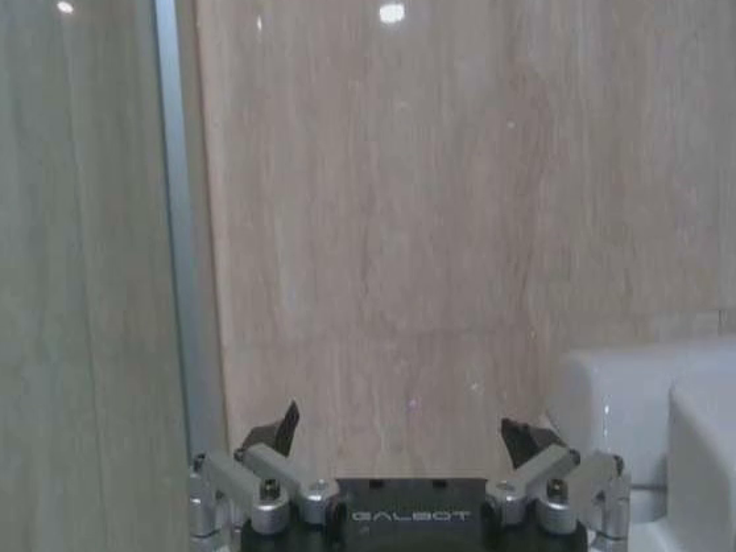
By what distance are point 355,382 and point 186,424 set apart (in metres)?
0.190

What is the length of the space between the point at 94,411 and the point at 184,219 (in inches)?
9.87

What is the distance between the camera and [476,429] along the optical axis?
0.497m

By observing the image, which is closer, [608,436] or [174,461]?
[608,436]

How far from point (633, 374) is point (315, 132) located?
0.372 meters

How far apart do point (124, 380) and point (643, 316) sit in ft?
2.034

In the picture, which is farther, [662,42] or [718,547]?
[662,42]

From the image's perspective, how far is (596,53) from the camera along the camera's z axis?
1.505 feet

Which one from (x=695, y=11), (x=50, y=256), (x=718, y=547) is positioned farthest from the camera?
(x=50, y=256)

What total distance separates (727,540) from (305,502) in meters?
0.222

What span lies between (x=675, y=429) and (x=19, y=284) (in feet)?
2.367

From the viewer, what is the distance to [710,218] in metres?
0.455

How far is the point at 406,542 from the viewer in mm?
108

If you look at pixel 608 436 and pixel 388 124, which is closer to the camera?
pixel 608 436

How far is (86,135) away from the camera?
52.2cm

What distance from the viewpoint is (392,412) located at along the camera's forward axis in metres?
0.507

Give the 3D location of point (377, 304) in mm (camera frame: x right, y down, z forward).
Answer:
(13, 25, 505)

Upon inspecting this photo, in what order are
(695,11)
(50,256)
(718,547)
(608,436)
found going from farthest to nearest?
1. (50,256)
2. (695,11)
3. (608,436)
4. (718,547)

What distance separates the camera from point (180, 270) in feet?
1.519

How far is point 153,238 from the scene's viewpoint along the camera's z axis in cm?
50.1

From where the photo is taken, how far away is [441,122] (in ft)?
1.593

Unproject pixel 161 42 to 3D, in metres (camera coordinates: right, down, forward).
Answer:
(-0.214, -0.182, 0.460)

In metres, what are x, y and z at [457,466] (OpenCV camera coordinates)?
(0.107, 0.171, 0.501)
